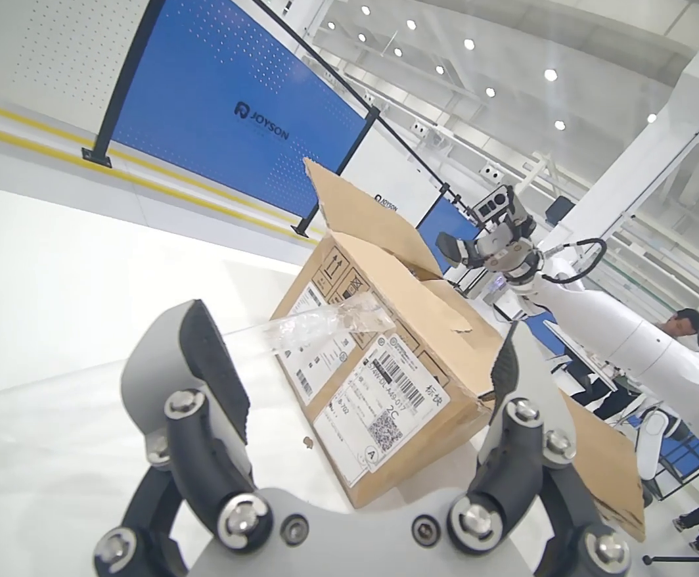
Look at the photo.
the surface at x=104, y=213 depth value ... 1.4 metres
measured distance the surface at x=104, y=213 to the surface at x=280, y=254 ... 1.1 metres
camera range to the surface at x=256, y=379 ... 0.3 metres
the surface at x=690, y=516 z-depth ... 2.6 metres
Euclidean distance the surface at x=234, y=34 to the surface at x=690, y=516 ... 5.6 metres
